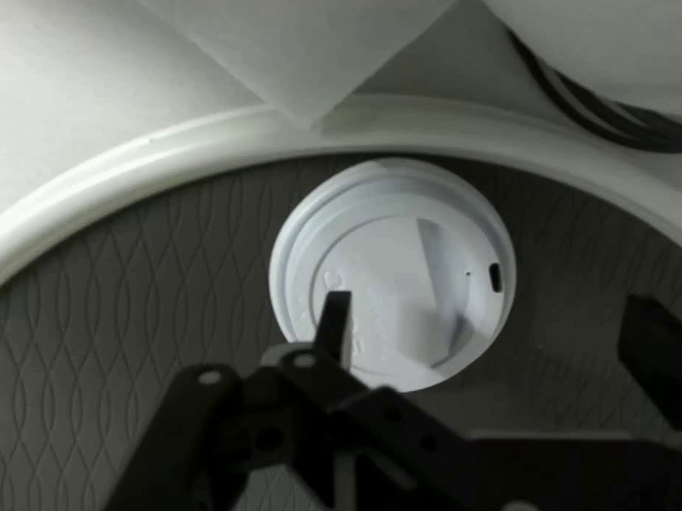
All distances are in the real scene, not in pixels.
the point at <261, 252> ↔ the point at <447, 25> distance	0.105 m
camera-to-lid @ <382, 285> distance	0.184 m
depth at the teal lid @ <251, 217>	No teal lid in this image
